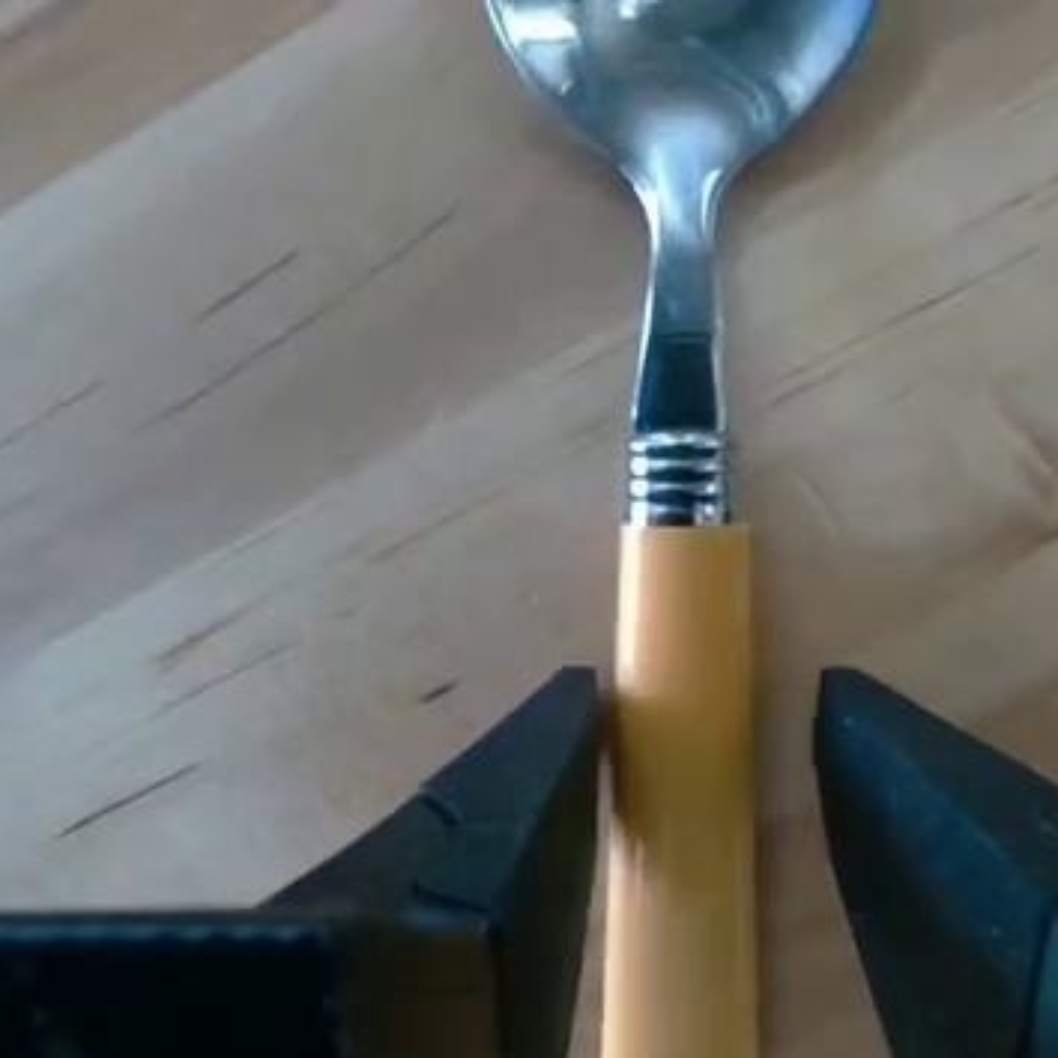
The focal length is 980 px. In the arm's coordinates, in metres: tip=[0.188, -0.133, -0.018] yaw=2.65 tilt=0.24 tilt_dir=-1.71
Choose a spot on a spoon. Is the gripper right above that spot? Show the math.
Spoon: at (676, 449)
Where the gripper would land: (722, 704)
Gap right in the image ≈ -0.005 m
Gap up in the image ≈ 0.028 m
Image right, in the arm's axes = (cos(yaw), sin(yaw)) = (cos(2.65), sin(2.65)) = (-0.882, 0.472)
Image up, in the arm's axes = (-sin(yaw), cos(yaw)) = (-0.472, -0.882)
Move = gap right × image right + gap up × image up = -0.005 × (-0.882, 0.472) + 0.028 × (-0.472, -0.882) = (-0.009, -0.027) m
Goal = tip + move = (0.188, -0.133) + (-0.009, -0.027) = (0.179, -0.160) m
Length of the move = √((-0.009)² + (-0.027)²) = 0.028 m
Lined up (within 0.02 m)? 0.028 ≥ 0.02, so no
